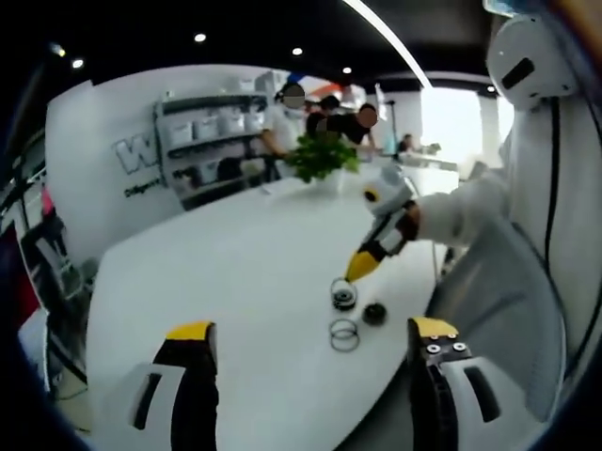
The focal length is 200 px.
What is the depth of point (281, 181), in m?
1.43
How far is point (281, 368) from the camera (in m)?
0.23
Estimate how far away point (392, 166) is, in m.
0.27
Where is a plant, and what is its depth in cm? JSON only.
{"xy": [323, 155], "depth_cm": 86.2}
